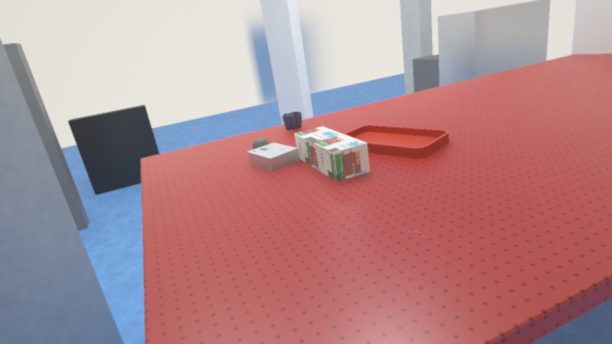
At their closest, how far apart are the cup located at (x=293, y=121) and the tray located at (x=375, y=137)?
23.2 centimeters.
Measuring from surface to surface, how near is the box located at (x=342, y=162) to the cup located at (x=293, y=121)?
26.0 centimeters.
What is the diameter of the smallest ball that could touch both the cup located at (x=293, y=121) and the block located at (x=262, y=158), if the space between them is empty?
22.6 centimeters.
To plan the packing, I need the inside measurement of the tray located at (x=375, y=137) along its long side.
22.4 centimeters.
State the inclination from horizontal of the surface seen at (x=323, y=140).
1°.
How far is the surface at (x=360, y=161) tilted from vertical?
0°.
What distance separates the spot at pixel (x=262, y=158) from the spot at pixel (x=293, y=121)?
32.7 centimeters.
